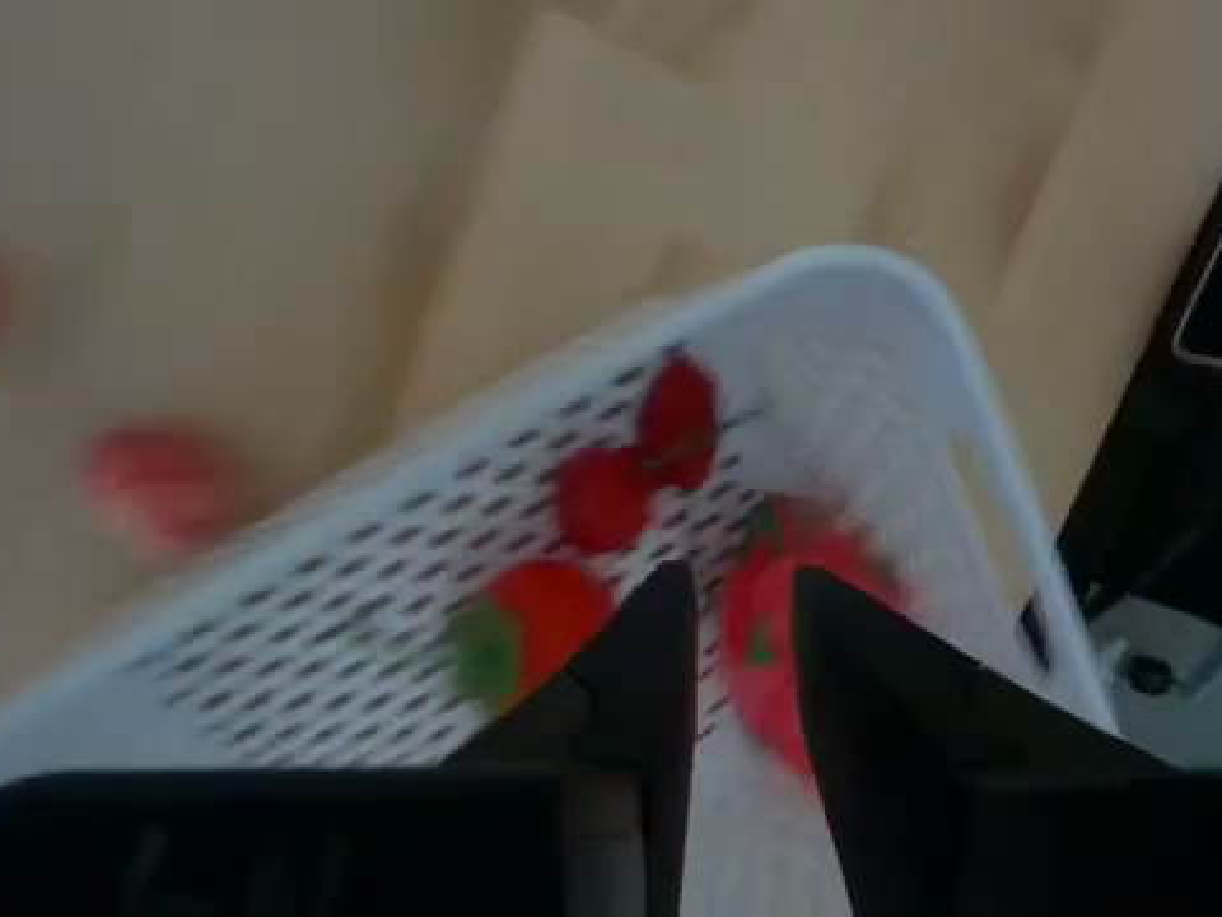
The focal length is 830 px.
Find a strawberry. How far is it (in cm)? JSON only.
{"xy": [675, 429], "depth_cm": 19.9}
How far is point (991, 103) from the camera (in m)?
0.214
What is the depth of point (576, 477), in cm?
19.3
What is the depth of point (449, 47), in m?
0.176
